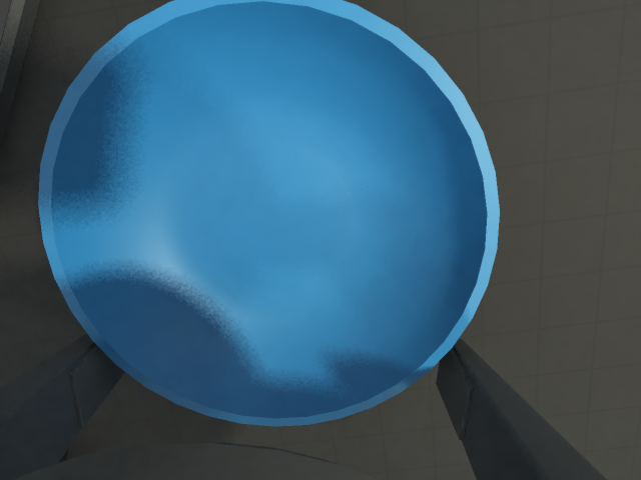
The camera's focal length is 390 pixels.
- viewer distance to the bowl located at [268, 207]: 11.9 cm
- distance camera to the spot at pixel [22, 264]: 13.0 cm
- the spot at pixel [607, 167] depth: 11.8 cm
- lens-to-spot at pixel [484, 108] distance: 11.3 cm
- greater camera distance (the spot at pixel [12, 347], the spot at pixel [347, 137]): The spot at pixel [12, 347]
- depth to the spot at pixel [594, 253]: 12.7 cm
- depth to the spot at pixel [631, 93]: 11.1 cm
- spatial distance the spot at pixel [594, 253] to the bowl located at [268, 207]: 10.5 cm
